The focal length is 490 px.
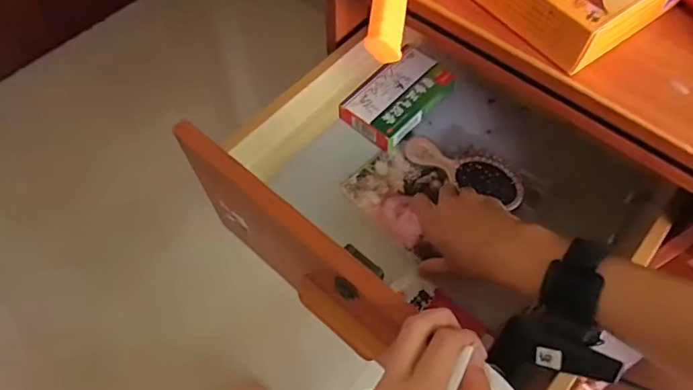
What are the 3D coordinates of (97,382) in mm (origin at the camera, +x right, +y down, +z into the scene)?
(-632, 477, 1252)

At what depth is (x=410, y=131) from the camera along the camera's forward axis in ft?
1.854

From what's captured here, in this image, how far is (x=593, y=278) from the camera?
0.322 metres

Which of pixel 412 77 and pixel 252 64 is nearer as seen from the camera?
pixel 412 77

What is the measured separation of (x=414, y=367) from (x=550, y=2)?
0.249 metres

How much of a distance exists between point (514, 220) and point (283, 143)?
238 mm

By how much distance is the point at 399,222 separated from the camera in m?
0.517

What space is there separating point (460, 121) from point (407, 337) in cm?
34.8

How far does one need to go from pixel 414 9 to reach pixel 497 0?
64 mm

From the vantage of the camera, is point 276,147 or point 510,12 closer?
point 510,12

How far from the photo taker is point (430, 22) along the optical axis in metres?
0.389

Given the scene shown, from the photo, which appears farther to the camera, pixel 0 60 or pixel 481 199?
pixel 0 60

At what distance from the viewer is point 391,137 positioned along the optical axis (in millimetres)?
546

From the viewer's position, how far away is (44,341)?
1.167 meters

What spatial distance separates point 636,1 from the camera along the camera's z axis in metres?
0.328

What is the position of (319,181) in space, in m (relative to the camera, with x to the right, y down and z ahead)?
(-0.053, -0.026, 0.966)

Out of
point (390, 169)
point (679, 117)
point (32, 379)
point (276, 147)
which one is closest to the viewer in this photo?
point (679, 117)

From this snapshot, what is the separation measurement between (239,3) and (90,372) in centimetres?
116.5

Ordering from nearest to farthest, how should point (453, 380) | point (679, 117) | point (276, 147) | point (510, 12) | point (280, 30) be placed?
point (453, 380) → point (679, 117) → point (510, 12) → point (276, 147) → point (280, 30)

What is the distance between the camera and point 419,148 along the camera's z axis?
21.74 inches

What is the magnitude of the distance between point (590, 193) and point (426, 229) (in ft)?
0.788

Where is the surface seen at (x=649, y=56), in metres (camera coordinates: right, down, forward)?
(0.219, -0.100, 0.355)

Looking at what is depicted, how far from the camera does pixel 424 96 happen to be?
1.860 ft
